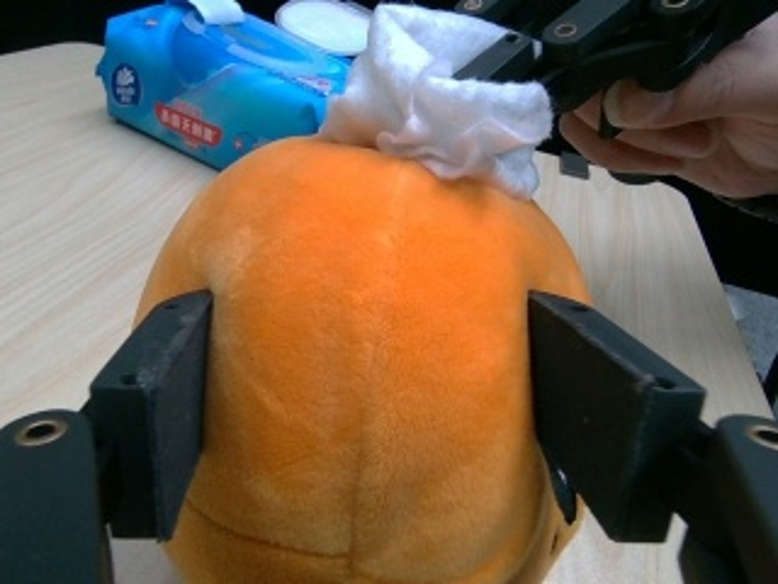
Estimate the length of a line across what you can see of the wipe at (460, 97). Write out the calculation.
Real size ~ 4.1 cm
Opposite edges: (357, 63), (550, 128)
Size in the image = sqrt((550 - 357)**2 + (128 - 63)**2) = 204 px
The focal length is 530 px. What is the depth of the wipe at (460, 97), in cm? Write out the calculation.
Distance = focal length * real size / size in the image = 530 * 4.1 / 204 = 10.7 cm
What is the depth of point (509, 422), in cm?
8.1
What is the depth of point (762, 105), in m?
0.147
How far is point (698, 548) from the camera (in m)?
0.063
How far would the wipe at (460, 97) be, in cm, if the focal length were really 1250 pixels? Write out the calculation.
Distance = focal length * real size / size in the image = 1250 * 4.1 / 204 = 25.1 cm
